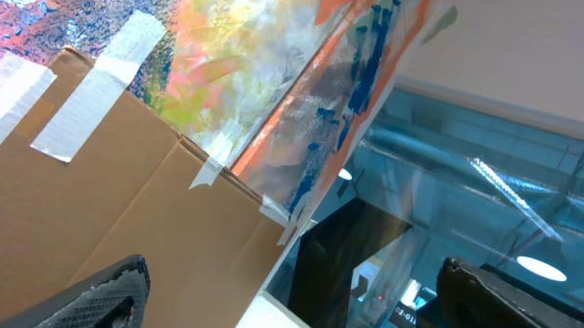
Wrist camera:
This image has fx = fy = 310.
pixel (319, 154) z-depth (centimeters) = 94
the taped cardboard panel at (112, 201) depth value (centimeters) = 49
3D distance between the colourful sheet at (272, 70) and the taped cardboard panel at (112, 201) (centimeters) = 40
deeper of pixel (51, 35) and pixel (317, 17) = pixel (317, 17)
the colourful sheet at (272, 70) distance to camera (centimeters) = 65
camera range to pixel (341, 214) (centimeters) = 104
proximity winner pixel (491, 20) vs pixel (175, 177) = pixel (175, 177)
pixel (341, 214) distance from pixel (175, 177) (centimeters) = 63
